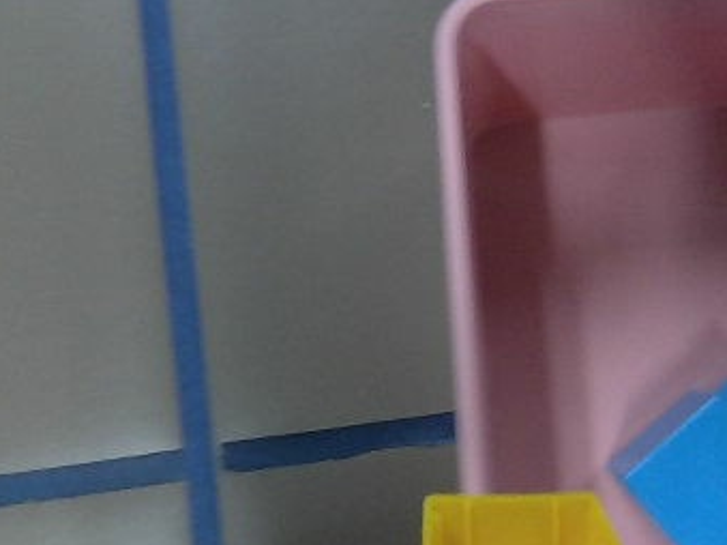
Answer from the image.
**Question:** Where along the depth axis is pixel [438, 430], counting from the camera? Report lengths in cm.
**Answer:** 32.6 centimeters

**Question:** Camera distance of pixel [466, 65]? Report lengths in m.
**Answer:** 0.273 meters

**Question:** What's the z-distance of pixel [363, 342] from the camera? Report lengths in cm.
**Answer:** 33.0 centimeters

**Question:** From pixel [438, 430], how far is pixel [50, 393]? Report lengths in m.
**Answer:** 0.128 meters

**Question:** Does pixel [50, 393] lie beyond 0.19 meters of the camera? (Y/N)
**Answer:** Y

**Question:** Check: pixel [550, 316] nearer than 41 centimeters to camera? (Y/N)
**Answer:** Y

